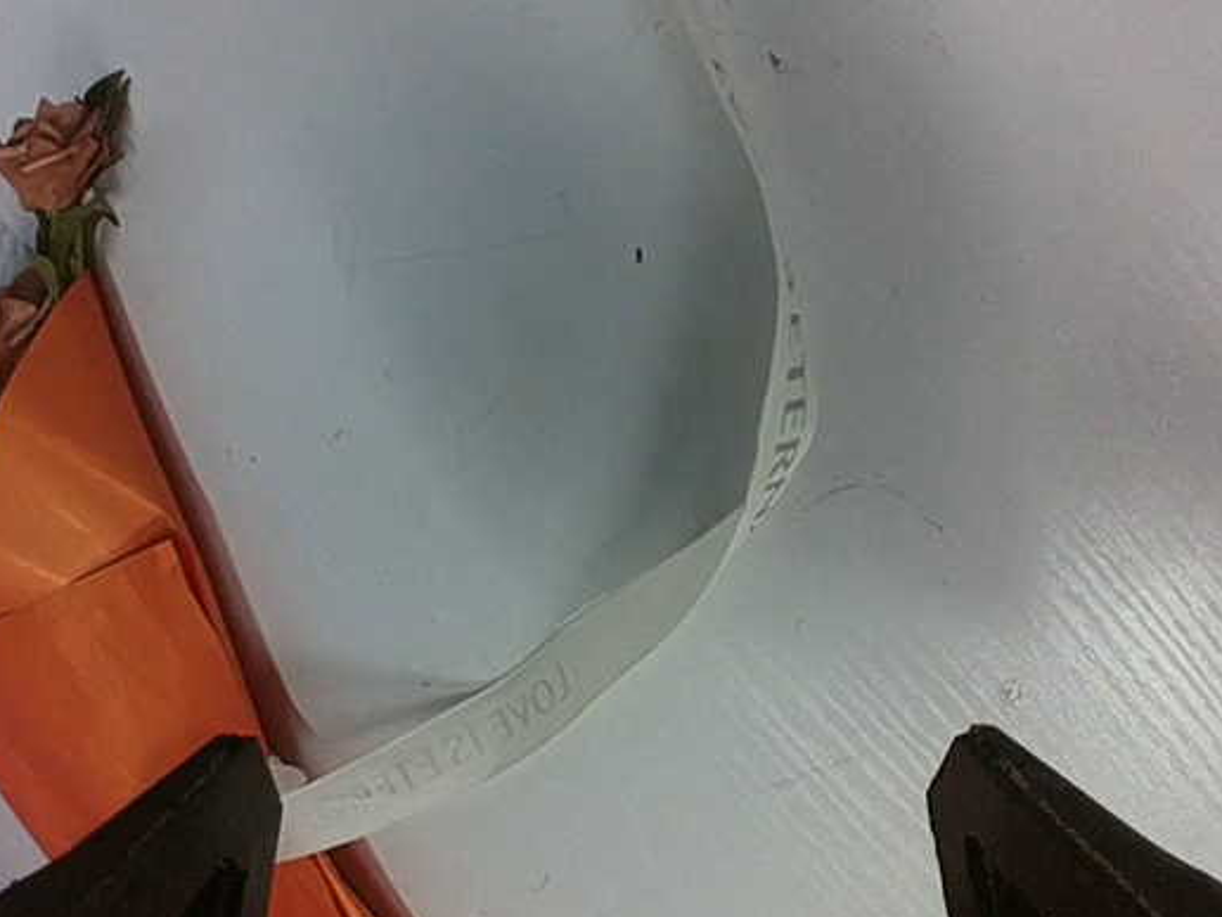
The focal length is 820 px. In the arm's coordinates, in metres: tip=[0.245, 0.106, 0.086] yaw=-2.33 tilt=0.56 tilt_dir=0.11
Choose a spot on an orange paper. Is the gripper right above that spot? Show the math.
Orange paper: at (86, 671)
Spot straight below the gripper: (791, 562)
Gap right in the image ≈ -0.236 m
Gap up in the image ≈ -0.071 m
Image right, in the arm's axes = (cos(yaw), sin(yaw)) = (cos(-2.33), sin(-2.33)) = (-0.688, -0.725)
Image up, in the arm's axes = (-sin(yaw), cos(yaw)) = (0.725, -0.688)
Move = gap right × image right + gap up × image up = -0.236 × (-0.688, -0.725) + (-0.071) × (0.725, -0.688) = (0.111, 0.220) m
Goal = tip + move = (0.245, 0.106) + (0.111, 0.220) = (0.356, 0.326) m
Distance to move = √(0.111² + 0.220²) = 0.246 m
Lined up (within 0.02 m)? 0.246 ≥ 0.02, so no
